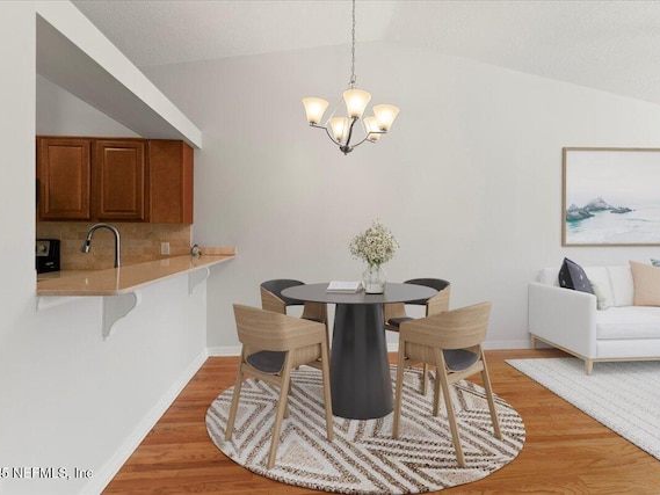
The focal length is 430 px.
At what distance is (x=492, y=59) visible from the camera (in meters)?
4.36

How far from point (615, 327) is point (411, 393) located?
1.95 meters

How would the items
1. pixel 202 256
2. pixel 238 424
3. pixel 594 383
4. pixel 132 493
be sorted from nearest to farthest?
pixel 132 493, pixel 238 424, pixel 594 383, pixel 202 256

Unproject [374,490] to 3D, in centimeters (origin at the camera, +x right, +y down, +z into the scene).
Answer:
(21, 115, 201)

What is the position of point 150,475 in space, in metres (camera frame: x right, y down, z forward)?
(-0.89, 1.14, 2.15)

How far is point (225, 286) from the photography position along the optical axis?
4.31 meters

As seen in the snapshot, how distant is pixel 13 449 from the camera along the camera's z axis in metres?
1.44

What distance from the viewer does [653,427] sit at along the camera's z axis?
2.65 meters

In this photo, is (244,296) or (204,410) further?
(244,296)

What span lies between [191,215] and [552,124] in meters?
3.87

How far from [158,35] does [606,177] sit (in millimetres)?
4650

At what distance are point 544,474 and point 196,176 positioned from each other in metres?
3.70

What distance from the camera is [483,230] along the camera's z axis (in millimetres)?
4488

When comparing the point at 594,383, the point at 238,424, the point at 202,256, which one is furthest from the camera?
the point at 202,256

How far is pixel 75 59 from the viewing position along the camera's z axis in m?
2.04

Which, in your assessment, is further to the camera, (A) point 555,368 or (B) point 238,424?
(A) point 555,368

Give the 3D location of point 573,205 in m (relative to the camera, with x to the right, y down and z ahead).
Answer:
(2.61, -0.45, 4.56)

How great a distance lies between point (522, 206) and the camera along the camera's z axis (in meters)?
4.52

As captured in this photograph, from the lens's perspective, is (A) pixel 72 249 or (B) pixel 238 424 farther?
(A) pixel 72 249

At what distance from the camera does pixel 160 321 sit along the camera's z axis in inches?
115

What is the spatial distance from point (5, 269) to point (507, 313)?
4.35 m

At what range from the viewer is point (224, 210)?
4282 mm

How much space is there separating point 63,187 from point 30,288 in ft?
9.19
